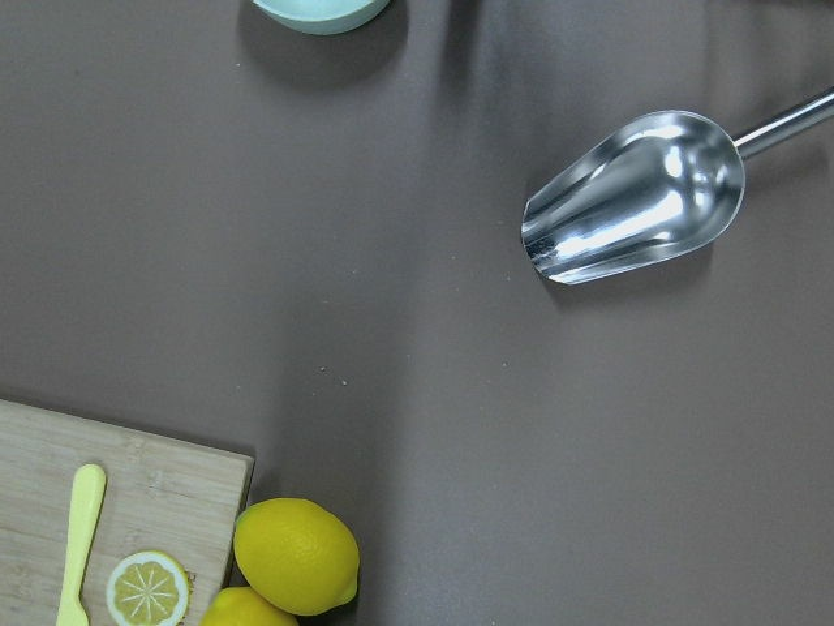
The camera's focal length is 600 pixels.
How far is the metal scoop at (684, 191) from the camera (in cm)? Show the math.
Real span ≈ 9.5 cm
Edges: (661, 111), (701, 246)
Span in pixels = √((701 - 661)² + (246 - 111)²) = 141 px
Depth = focal length × real span / span in pixels = 600 × 9.5 / 141 = 40.4 cm
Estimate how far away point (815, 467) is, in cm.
41.7
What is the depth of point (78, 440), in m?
0.436
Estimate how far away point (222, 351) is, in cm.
45.0
